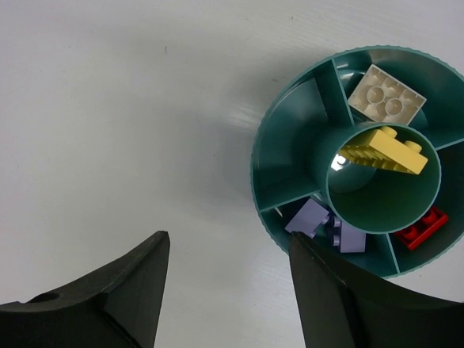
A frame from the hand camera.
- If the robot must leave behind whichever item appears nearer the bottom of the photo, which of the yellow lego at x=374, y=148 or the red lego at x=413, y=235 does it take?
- The yellow lego.
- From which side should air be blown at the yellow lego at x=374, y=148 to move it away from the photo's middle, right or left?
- Left.
